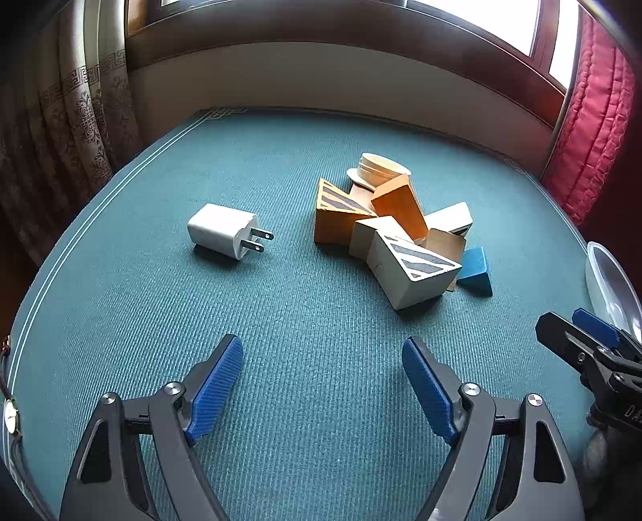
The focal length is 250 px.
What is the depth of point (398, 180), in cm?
17.8
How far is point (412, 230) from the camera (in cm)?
16.9
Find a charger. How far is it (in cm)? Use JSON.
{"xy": [224, 231], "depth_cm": 14.4}
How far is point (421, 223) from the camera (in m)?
0.165
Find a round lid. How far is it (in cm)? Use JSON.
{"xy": [378, 164], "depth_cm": 19.4}
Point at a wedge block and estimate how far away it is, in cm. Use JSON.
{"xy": [477, 270], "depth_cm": 15.4}
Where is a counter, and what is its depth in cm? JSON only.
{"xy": [281, 320], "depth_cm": 13.5}
